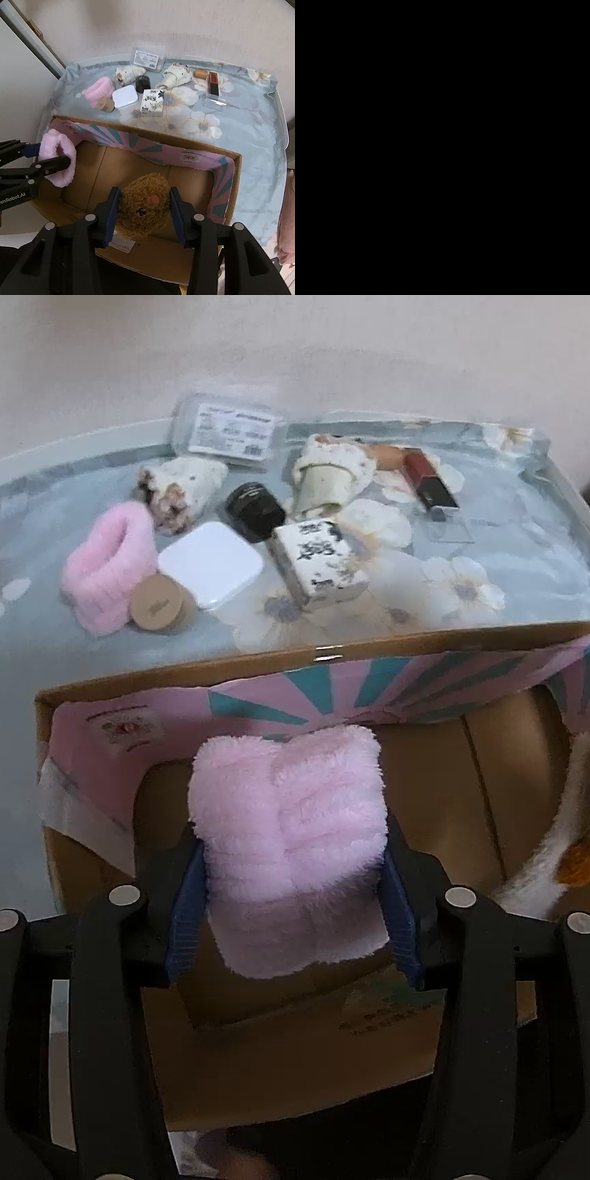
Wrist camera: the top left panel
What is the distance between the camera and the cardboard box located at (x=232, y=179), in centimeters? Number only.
14.6

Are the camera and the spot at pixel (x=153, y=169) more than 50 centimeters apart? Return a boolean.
False

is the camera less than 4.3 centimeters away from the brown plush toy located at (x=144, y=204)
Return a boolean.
False

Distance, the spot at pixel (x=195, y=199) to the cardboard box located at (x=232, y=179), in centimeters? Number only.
8.8

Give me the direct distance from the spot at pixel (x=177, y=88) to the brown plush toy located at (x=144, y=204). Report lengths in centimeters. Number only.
27.7

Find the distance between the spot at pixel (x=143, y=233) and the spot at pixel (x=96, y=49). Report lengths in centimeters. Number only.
43.9

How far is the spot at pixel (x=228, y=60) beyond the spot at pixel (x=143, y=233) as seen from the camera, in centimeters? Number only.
13.1

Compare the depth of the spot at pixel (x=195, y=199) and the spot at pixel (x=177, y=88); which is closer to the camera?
spot at pixel (x=195, y=199)

